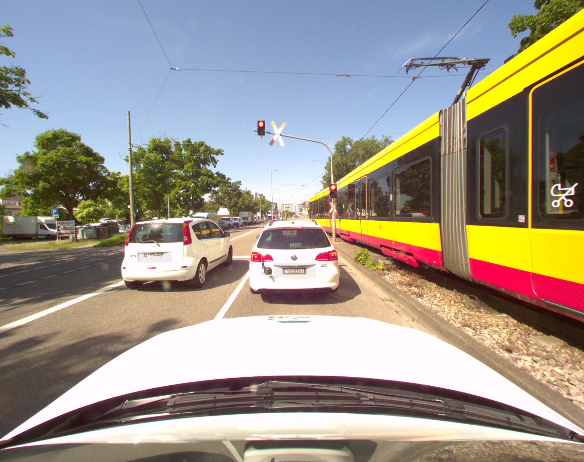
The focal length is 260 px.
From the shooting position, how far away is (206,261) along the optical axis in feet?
20.6

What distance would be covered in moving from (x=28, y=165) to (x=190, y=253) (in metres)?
24.4

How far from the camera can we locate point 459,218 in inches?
169

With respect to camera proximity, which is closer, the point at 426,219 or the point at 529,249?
the point at 529,249

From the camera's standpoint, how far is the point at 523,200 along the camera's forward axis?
3.15 metres

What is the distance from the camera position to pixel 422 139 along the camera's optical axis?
556 cm

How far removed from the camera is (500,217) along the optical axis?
347 cm

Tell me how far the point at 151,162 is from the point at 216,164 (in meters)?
13.0

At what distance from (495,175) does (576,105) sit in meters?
1.15

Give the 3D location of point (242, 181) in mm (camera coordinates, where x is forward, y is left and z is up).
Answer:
(56694, 10933, 10743)

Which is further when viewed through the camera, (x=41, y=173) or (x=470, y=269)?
(x=41, y=173)

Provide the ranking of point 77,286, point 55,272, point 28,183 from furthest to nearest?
point 28,183 → point 55,272 → point 77,286

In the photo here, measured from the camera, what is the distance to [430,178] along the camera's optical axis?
16.9 ft

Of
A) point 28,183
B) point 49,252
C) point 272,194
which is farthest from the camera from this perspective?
point 272,194

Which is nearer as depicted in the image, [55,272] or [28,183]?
[55,272]

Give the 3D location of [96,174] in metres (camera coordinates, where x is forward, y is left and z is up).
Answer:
(23.73, 18.15, 5.19)

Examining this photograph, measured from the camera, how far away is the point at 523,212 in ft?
10.0

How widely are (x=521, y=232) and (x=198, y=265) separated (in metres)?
5.34

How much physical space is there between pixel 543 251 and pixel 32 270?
1404 cm

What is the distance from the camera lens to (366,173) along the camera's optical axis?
9.33m

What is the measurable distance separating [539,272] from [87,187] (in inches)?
1314

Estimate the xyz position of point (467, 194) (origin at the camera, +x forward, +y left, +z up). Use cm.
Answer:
(415, -274, 57)

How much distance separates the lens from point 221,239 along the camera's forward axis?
298 inches
